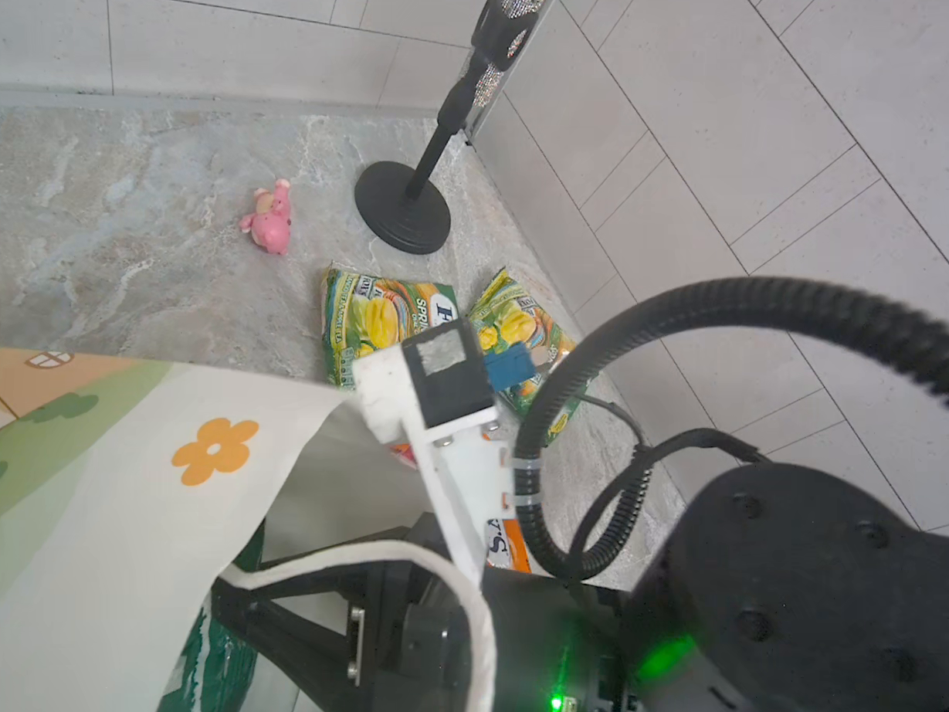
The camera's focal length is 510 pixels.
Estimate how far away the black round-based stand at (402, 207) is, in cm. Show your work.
Physical size ≈ 11.6 cm
Edges: (360, 176), (446, 240)
Size in the image = √((446 - 360)² + (240 - 176)²) = 107 px
Depth = focal length · physical size / size in the image = 510 · 11.6 / 107 = 55.3 cm
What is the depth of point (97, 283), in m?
0.40
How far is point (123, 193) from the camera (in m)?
0.44
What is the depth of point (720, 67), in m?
0.54
